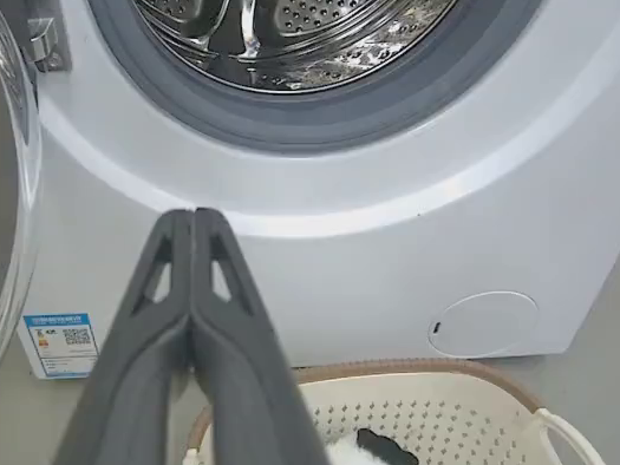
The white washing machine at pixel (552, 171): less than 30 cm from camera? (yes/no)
No
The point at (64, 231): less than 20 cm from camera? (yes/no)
No
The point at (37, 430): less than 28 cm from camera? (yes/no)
No
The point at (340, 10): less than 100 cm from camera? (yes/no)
Yes
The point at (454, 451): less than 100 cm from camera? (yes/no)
Yes
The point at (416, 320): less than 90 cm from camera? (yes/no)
Yes
